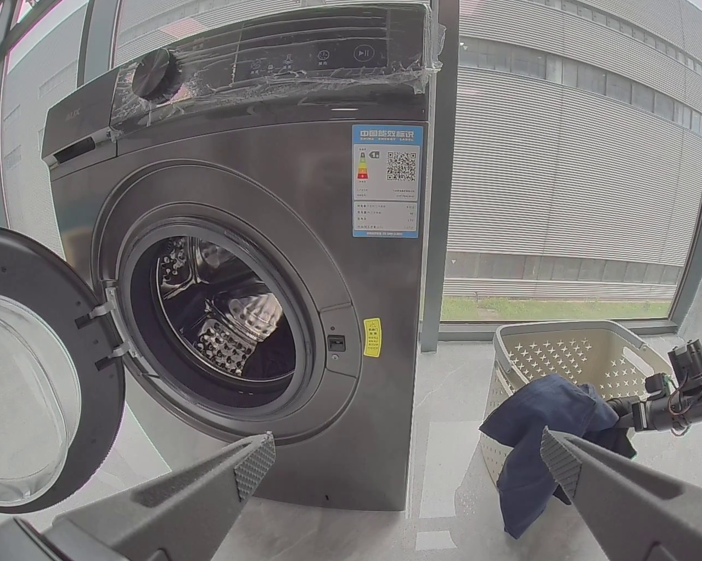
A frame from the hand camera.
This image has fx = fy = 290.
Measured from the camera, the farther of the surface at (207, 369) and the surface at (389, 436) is the surface at (207, 369).
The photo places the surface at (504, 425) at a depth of 0.402 m.
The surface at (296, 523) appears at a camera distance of 0.499 m.
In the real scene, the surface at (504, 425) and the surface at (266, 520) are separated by 0.545 m, point to point.
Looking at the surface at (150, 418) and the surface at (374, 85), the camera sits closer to the surface at (374, 85).
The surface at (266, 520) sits 0.506 m from the camera.
